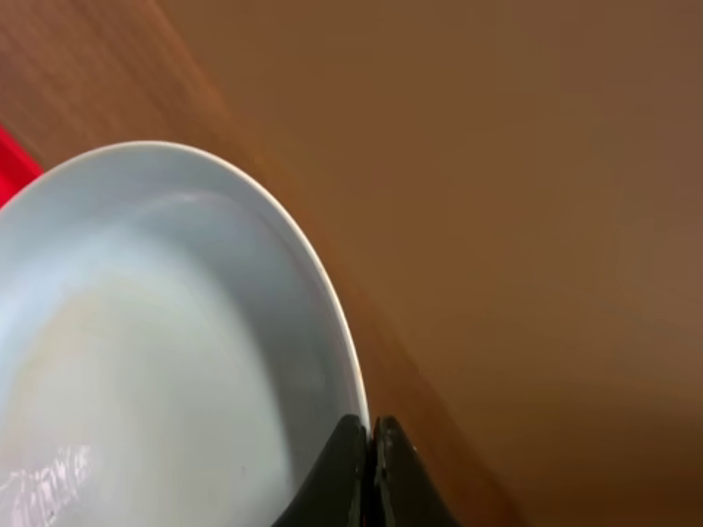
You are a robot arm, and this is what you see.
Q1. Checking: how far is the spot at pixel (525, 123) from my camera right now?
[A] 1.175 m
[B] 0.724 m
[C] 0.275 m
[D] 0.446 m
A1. D

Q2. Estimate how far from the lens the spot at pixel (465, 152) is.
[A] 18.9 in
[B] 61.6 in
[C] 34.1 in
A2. A

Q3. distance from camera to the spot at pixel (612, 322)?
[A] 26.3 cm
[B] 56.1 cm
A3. B

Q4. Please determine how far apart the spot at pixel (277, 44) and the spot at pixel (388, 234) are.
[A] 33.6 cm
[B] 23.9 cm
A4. B

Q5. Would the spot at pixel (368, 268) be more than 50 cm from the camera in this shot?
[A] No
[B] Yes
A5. B

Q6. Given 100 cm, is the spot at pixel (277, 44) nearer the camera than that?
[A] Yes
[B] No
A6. A

